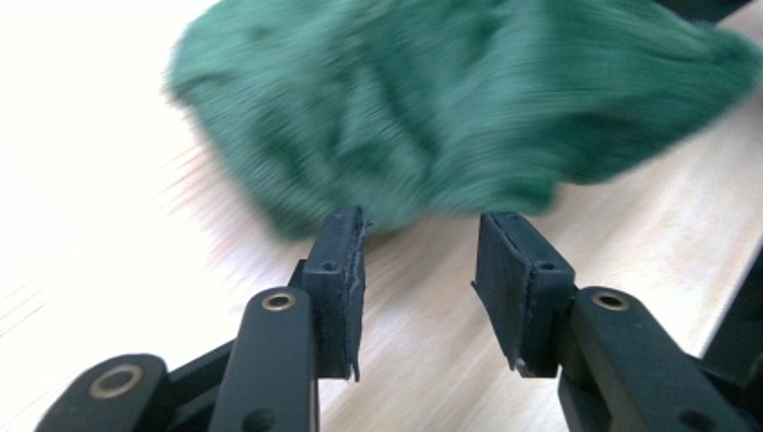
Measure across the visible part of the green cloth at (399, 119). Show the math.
Physical size ~ 13.3 cm
Endpoints: (197, 119), (711, 119)
Size in the image = 711 - 197 = 514 px
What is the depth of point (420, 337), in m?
0.146
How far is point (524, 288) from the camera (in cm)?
7.3
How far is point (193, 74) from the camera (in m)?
0.107
